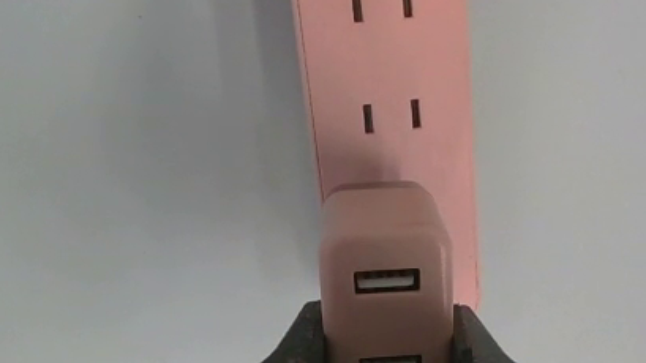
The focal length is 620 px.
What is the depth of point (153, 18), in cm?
16.9
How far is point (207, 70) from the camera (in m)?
0.18
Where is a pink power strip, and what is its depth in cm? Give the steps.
Position in the image: (384, 41)
Edge pixels: (315, 147), (471, 139)
Size in the image = √((471 − 315)² + (147 − 139)²) = 156 px
Actual size ≈ 4.3 cm
Distance = focal length × actual size / size in the image = 620 × 4.3 / 156 = 17.1 cm
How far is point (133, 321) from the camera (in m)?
0.20
